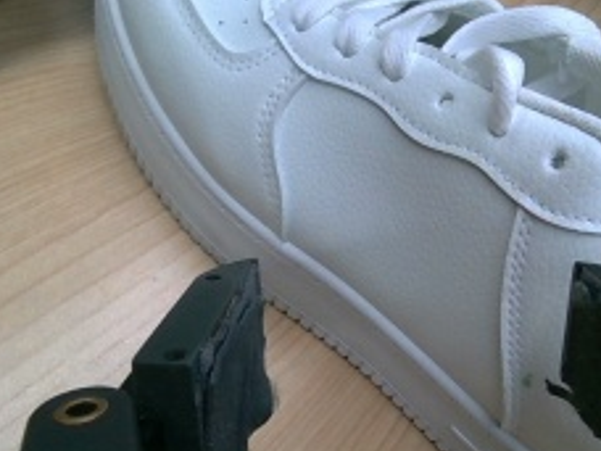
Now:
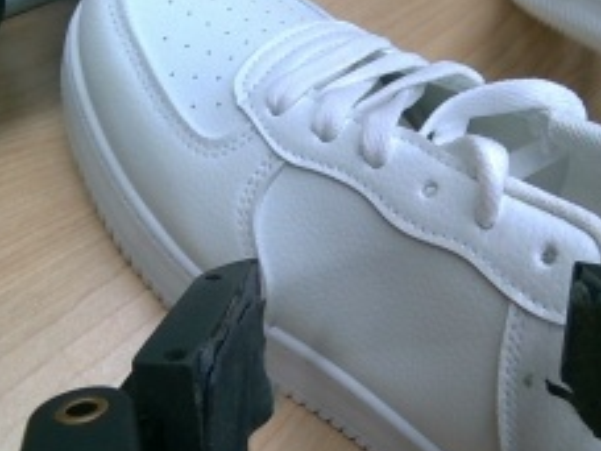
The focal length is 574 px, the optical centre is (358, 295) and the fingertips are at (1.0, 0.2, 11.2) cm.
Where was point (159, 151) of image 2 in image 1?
[185, 65]
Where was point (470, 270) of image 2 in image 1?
[481, 177]
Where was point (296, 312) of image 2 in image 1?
[310, 226]
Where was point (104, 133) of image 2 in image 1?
[132, 49]
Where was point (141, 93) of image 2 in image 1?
[171, 9]
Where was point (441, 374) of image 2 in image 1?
[447, 287]
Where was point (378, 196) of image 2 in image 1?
[395, 108]
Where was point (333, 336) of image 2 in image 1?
[344, 250]
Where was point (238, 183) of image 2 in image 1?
[260, 96]
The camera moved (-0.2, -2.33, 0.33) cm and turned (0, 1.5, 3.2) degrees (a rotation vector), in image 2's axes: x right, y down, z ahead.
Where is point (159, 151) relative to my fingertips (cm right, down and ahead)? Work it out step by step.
Match in image 1: (185, 65)
Lens distortion: small
With the camera's turn undone = (185, 65) rotated by (0, -1.5, -3.2) degrees = (156, 74)
Disparity in y = 74 - 151 = -77 px
Pixels from centre = 74 - 295 = -221 px
Depth = (focal length * move down - pixels from centre * move ahead) / disparity = (574 * (-2.33) - (-221) * 0.33) / (-77) = (-1337.42 - (-72.93)) / (-77) = -1264.49 / (-77) = 16.4 cm
Right of the camera = (x - centre x) * depth / focal length = (159 - 358) * 16.4 / 574 = -5.7 cm
Down from the camera = (y - centre y) * depth / focal length = (151 - 295) * 16.4 / 574 = -4.1 cm
From the fingertips = (right, down, depth) - fingertips = (-5.7, -4.1, 16.4) - (1.0, 0.2, 11.2) = (-6.7, -4.3, 5.2) cm
Is that point where the fingertips would close? no
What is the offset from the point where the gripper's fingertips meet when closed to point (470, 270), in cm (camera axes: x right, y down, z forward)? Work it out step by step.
Match in image 1: (481, 177)
Lens distortion: small
With the camera's turn undone = (481, 177) rotated by (0, -1.5, -3.2) degrees = (459, 171)
Disparity in y = 171 - 270 = -99 px
Pixels from centre = 171 - 295 = -124 px
Depth = (focal length * move down - pixels from centre * move ahead) / disparity = (574 * (-2.33) - (-124) * 0.33) / (-99) = (-1337.42 - (-40.92)) / (-99) = -1296.5 / (-99) = 13.1 cm
Right of the camera = (x - centre x) * depth / focal length = (470 - 358) * 13.1 / 574 = 2.6 cm
Down from the camera = (y - centre y) * depth / focal length = (270 - 295) * 13.1 / 574 = -0.6 cm
From the fingertips = (right, down, depth) - fingertips = (2.6, -0.6, 13.1) - (1.0, 0.2, 11.2) = (1.6, -0.8, 1.9) cm
Is that point where the fingertips would close? no
